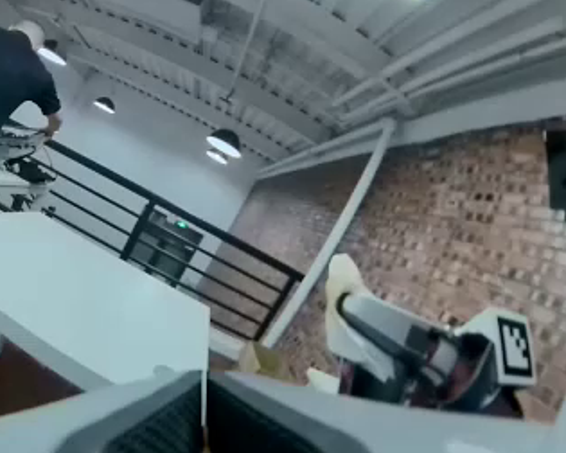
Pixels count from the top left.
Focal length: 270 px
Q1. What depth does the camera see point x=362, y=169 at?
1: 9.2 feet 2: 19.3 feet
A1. 1

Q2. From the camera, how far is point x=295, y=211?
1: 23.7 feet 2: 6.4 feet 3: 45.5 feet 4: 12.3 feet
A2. 4

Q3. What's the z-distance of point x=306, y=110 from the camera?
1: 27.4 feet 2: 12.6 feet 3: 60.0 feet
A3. 2

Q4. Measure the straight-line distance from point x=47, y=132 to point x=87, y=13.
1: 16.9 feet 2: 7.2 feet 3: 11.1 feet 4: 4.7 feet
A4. 3

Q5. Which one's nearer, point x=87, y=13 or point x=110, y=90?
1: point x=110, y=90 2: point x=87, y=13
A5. 2

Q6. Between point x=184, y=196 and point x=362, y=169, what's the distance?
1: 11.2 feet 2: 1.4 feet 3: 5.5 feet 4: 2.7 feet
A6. 1

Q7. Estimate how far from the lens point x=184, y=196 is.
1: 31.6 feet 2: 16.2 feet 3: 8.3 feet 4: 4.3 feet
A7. 2

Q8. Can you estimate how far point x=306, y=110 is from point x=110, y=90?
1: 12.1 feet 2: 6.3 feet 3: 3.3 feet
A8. 1

